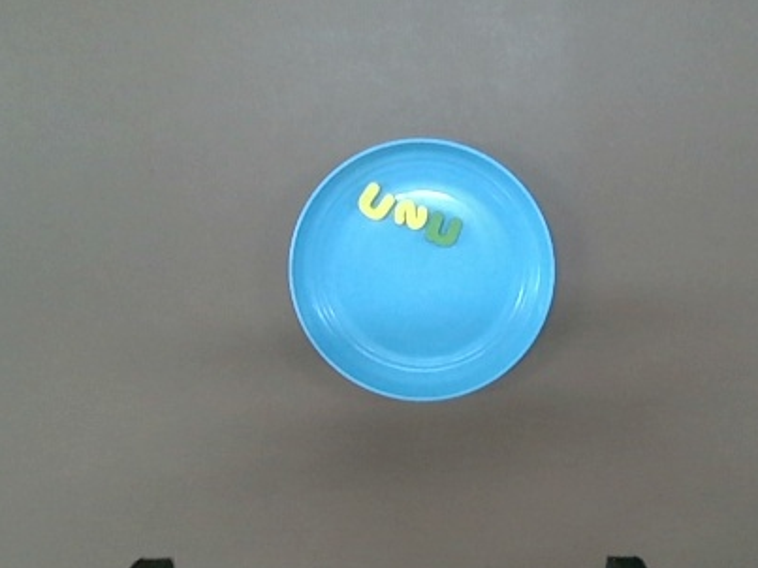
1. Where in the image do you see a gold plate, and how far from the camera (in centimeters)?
No gold plate in this image
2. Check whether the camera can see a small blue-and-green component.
No
